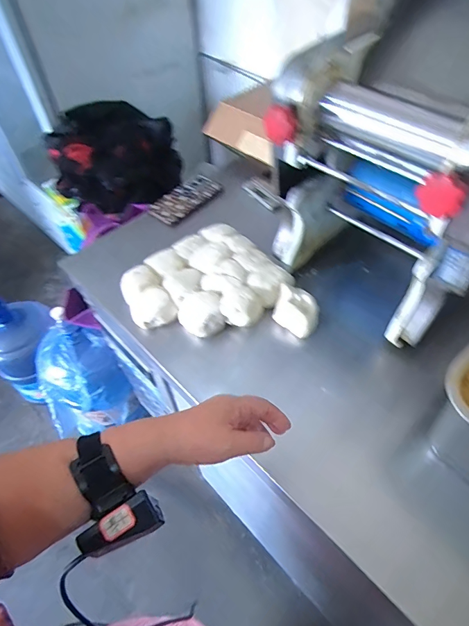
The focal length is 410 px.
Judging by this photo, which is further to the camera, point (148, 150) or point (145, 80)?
point (145, 80)

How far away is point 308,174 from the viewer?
1.995ft

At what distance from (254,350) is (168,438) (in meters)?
0.352

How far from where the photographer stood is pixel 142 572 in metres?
1.205

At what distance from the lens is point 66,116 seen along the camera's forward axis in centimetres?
113.7

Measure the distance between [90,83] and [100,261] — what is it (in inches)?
28.81

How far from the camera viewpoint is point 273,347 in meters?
0.706

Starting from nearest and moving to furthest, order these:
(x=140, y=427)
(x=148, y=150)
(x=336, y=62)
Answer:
(x=140, y=427) → (x=336, y=62) → (x=148, y=150)

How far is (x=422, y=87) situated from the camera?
1.724 ft

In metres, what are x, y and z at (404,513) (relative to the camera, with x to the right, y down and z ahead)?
(0.257, 0.303, 0.615)

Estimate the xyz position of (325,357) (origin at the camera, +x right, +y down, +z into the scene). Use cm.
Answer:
(15.7, 7.7, 70.5)

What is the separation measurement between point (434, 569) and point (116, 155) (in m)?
1.114

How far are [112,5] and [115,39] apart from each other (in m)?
0.084

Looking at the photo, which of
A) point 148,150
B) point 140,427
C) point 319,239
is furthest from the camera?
point 148,150

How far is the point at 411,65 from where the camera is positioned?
1.729 feet

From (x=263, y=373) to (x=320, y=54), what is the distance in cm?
48.0

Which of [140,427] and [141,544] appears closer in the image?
[140,427]

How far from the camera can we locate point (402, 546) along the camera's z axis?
1.978 ft

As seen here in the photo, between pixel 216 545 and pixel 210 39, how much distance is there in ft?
5.163

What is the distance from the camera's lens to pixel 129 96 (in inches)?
53.69

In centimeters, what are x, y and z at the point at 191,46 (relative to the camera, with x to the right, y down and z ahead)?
(-14.6, -89.8, 136.8)

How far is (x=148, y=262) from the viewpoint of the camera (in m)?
0.728

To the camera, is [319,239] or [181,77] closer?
[319,239]
